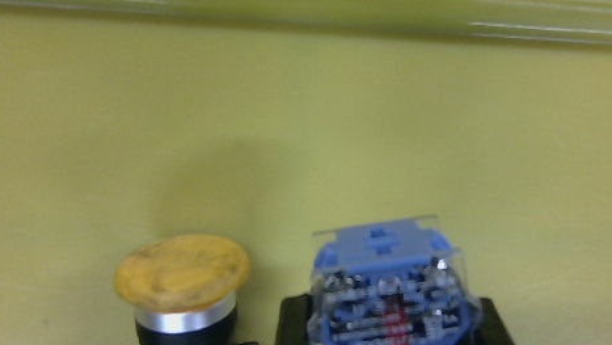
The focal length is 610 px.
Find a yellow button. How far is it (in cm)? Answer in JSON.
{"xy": [181, 273], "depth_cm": 17.9}
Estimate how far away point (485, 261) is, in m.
0.221
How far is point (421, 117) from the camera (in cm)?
20.8
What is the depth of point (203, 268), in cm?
18.1
